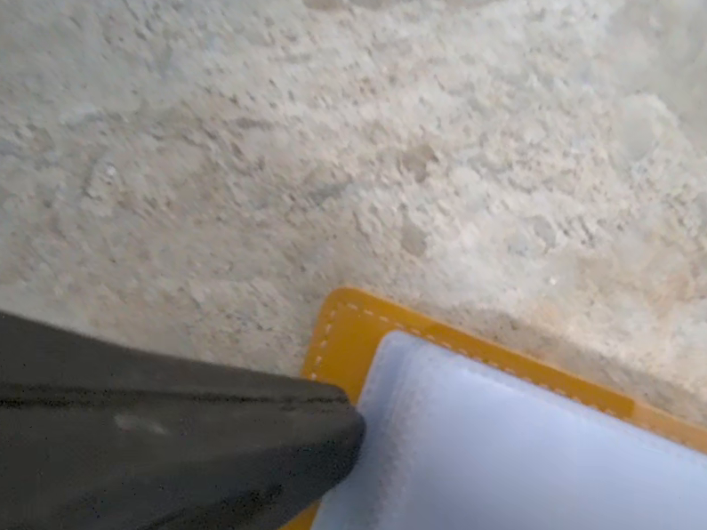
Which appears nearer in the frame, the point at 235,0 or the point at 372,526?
the point at 372,526

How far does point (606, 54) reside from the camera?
4.25 inches

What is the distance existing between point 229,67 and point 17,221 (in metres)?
0.051

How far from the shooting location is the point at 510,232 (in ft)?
0.354

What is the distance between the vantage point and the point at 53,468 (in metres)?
0.065

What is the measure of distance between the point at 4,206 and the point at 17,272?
13mm

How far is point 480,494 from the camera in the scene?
86 mm

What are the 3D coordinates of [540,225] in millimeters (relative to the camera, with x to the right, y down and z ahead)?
(34, -6, 106)

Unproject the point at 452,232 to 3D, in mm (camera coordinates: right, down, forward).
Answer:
(18, -5, 111)

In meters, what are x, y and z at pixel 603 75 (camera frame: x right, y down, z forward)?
(0.045, -0.031, 0.107)

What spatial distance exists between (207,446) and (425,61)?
0.076 metres

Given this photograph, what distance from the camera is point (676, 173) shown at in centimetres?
10.0

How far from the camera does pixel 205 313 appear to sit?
12.4 cm

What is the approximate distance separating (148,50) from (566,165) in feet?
0.273

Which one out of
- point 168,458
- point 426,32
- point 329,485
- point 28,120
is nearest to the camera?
point 168,458

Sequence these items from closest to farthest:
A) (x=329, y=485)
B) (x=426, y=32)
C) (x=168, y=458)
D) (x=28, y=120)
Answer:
(x=168, y=458) < (x=329, y=485) < (x=426, y=32) < (x=28, y=120)

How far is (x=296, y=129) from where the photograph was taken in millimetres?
125

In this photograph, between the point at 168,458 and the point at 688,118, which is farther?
the point at 688,118

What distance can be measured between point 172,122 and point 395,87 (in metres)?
0.044

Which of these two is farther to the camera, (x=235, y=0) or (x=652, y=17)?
(x=235, y=0)

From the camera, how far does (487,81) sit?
11.4cm

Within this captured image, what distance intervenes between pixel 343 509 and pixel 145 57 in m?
0.090

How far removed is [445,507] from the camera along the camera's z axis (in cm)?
8.8
